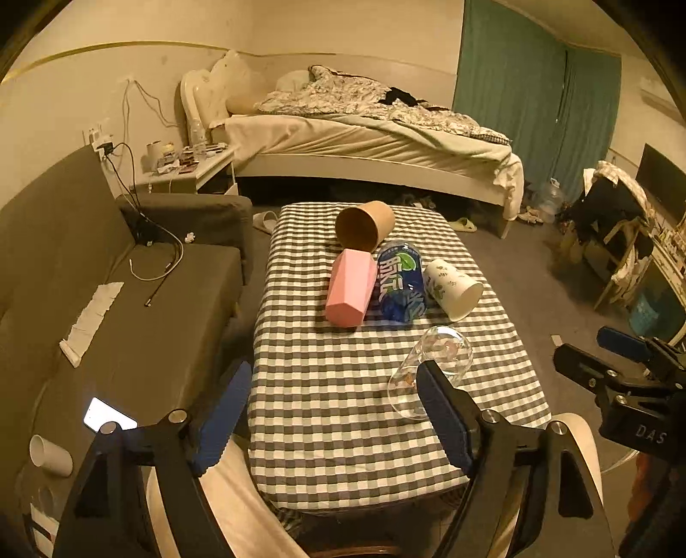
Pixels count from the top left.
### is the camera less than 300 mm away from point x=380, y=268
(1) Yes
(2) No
2

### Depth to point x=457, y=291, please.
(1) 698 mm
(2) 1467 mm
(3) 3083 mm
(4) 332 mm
4

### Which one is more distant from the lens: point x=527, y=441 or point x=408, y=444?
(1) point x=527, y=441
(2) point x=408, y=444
2

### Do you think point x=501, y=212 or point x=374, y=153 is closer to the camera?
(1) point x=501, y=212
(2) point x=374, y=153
2

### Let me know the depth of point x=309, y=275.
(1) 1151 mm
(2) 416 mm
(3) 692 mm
2

